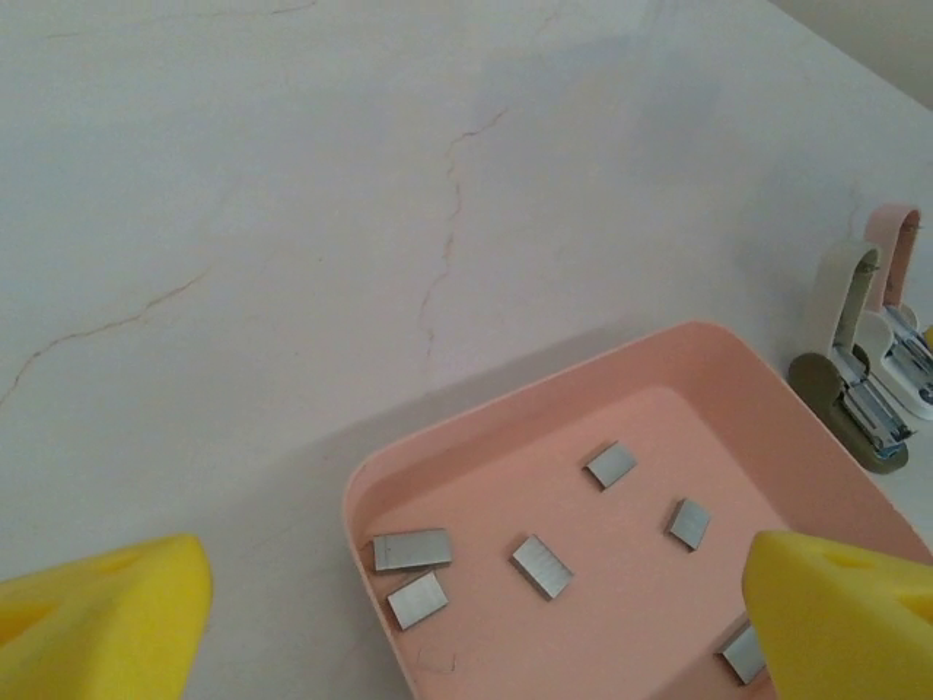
measured fingertip distance to the pink tray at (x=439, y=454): 4in
